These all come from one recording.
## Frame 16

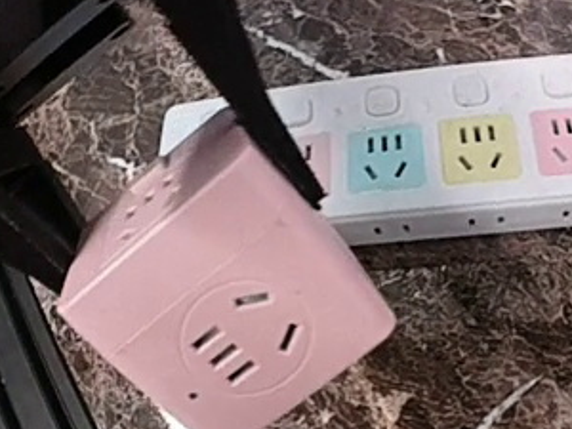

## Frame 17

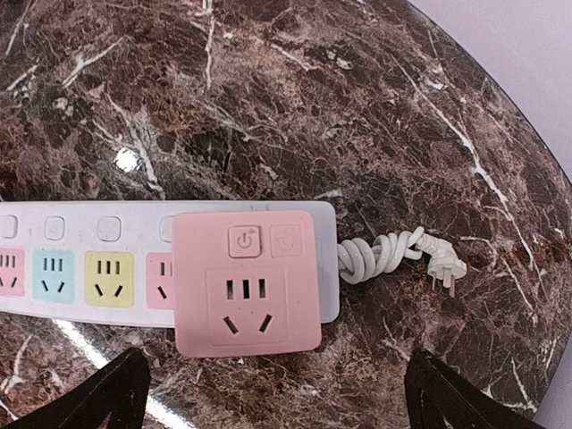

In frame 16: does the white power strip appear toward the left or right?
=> right
